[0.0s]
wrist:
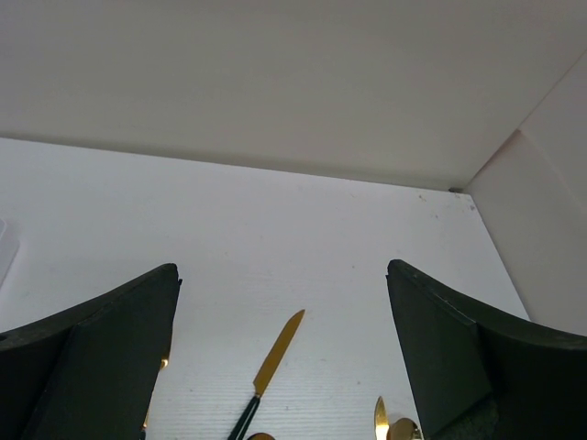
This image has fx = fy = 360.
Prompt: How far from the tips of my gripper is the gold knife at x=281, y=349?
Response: 11.2 in

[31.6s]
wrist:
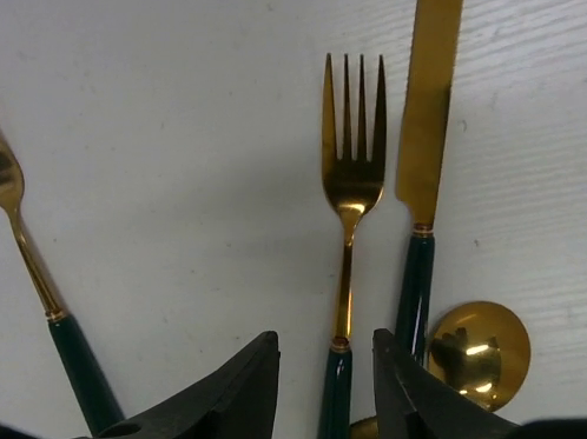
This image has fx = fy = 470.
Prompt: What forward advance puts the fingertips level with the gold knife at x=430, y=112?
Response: 2.7 in

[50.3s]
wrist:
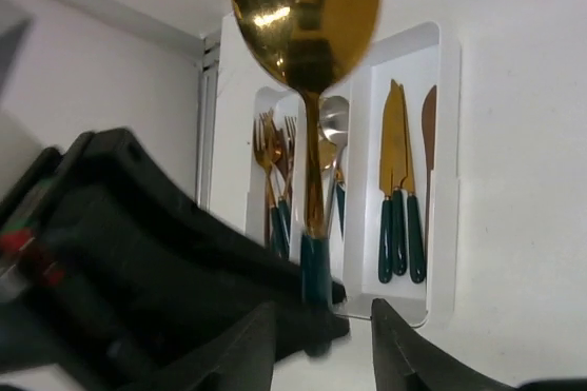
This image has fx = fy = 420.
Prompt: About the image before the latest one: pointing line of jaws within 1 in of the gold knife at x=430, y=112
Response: nope

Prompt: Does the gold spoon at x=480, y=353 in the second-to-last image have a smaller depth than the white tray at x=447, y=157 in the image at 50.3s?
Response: yep

